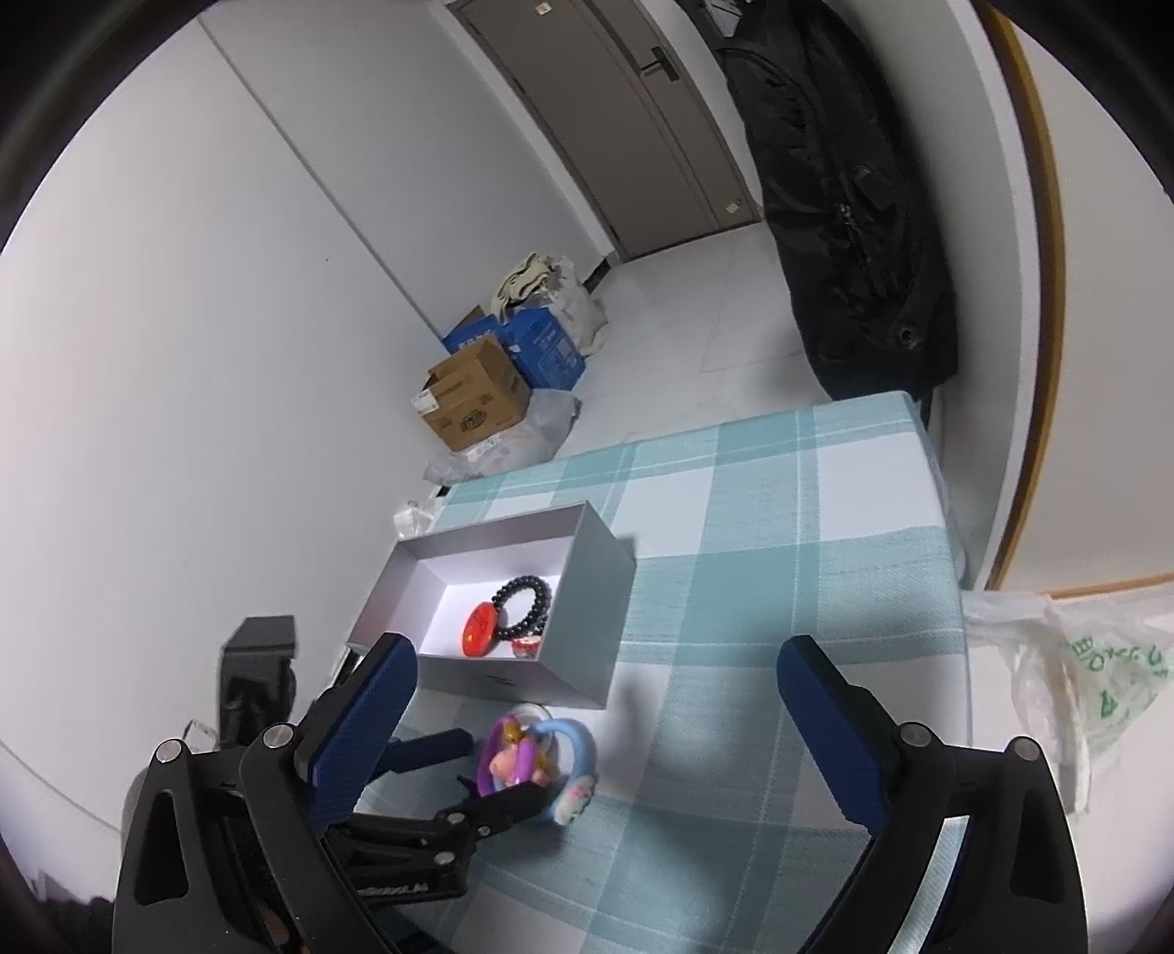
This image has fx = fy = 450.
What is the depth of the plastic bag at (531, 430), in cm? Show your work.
Real size ≈ 44.8 cm
Opposite edges: (451, 485), (578, 400)
Size in pixels = √((578 − 451)² + (485 − 400)²) = 153 px
Depth = focal length × real size / size in pixels = 450 × 44.8 / 153 = 131.8 cm
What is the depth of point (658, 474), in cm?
33.7
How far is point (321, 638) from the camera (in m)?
0.981
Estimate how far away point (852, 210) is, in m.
0.256
